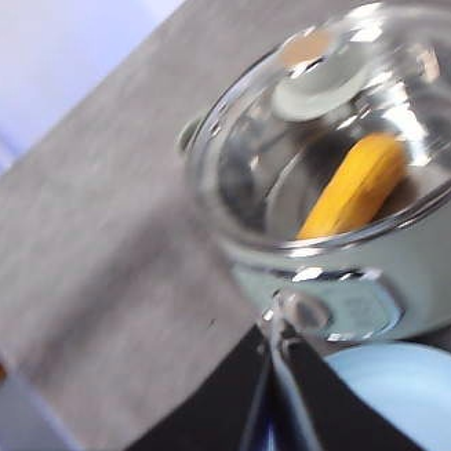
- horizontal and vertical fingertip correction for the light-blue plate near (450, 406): right 4.6 in and down 7.5 in
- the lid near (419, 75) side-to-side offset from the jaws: right 4.6 in
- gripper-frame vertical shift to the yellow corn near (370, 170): down 2.4 in
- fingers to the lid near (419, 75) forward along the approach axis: 15.1 in
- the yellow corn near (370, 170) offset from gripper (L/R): right 2.9 in
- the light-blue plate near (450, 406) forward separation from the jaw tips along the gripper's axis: 8.7 in
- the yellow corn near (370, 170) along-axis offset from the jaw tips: 12.9 in
